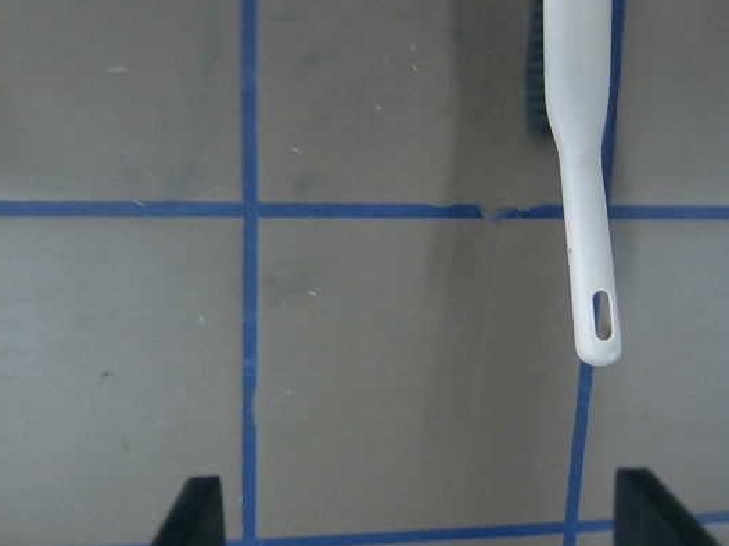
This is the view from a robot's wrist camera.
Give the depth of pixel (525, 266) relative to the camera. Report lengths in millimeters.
The camera is 439 mm from pixel (525, 266).

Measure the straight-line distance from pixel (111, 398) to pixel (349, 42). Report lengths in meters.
0.277 m

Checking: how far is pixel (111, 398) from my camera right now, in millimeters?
Close to 425 mm.

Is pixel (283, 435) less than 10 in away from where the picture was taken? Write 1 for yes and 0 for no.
0

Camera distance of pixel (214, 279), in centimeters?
About 41.7 cm.

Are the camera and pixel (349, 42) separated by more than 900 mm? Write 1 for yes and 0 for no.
0

